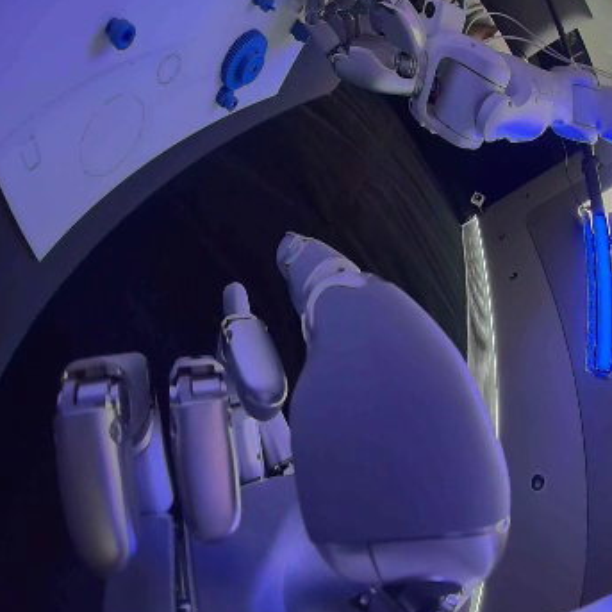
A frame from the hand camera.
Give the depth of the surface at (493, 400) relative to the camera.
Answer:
Its depth is about 124.3 cm.
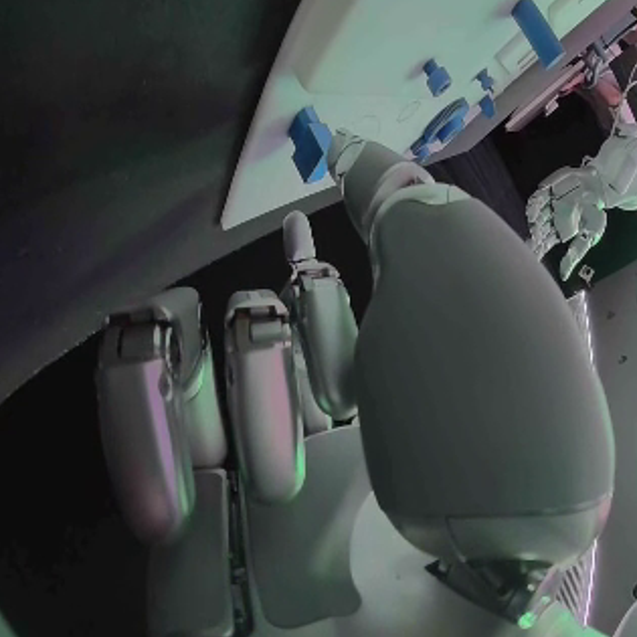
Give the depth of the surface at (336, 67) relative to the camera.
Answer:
Its depth is about 8.4 cm.
